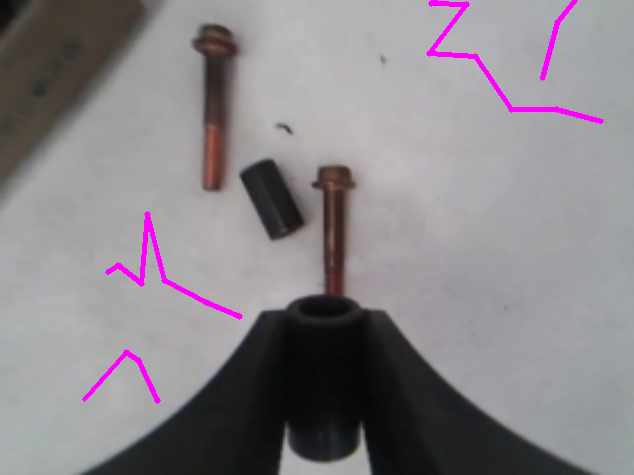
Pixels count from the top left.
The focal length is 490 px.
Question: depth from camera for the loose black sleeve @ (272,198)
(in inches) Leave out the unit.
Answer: 8.3

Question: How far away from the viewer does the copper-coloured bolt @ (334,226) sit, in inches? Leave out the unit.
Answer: 8.3

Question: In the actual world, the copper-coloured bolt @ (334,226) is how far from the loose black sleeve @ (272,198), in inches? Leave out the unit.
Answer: 1.1

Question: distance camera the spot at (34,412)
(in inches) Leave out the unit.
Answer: 8.4

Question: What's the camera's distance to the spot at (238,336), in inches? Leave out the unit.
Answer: 8.5

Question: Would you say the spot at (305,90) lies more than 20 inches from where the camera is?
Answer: no

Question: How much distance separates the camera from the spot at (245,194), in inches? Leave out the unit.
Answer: 8.8

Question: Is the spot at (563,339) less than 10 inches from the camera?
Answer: yes

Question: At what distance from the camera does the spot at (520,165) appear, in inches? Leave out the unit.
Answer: 8.8

